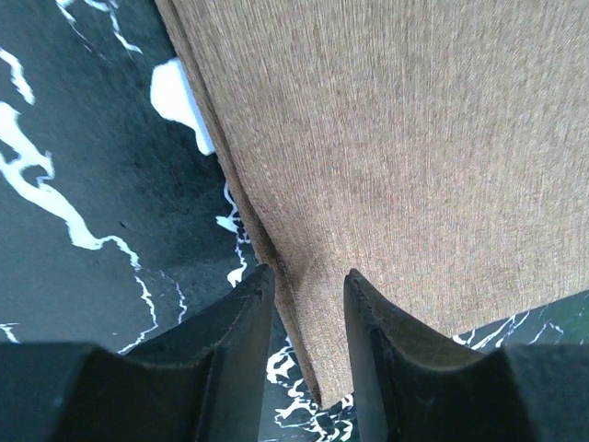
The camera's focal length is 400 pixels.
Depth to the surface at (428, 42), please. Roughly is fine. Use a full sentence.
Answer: By my estimate, the surface at (428, 42) is 0.13 meters from the camera.
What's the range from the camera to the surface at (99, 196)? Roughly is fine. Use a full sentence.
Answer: From the lens, the surface at (99, 196) is about 0.13 meters away.
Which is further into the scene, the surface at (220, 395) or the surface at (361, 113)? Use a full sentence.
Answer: Seen from the camera, of the surface at (220, 395) and the surface at (361, 113) the further one is the surface at (361, 113).
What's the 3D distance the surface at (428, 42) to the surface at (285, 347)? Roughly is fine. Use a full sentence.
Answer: The distance from the surface at (428, 42) to the surface at (285, 347) is 0.15 meters.
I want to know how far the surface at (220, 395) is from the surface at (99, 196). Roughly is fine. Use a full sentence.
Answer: The surface at (220, 395) and the surface at (99, 196) sit about 0.09 meters from each other.
